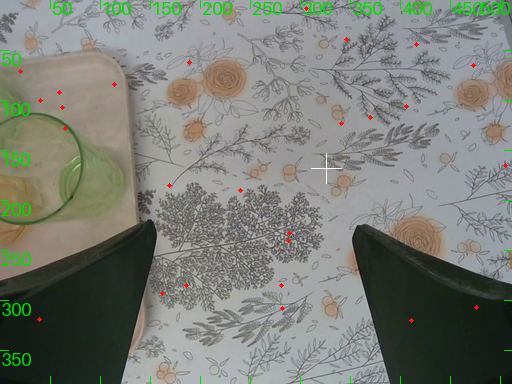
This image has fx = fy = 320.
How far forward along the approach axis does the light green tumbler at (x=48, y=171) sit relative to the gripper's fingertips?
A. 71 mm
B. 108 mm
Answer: B
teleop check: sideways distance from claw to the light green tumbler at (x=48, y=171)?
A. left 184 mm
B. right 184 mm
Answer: A
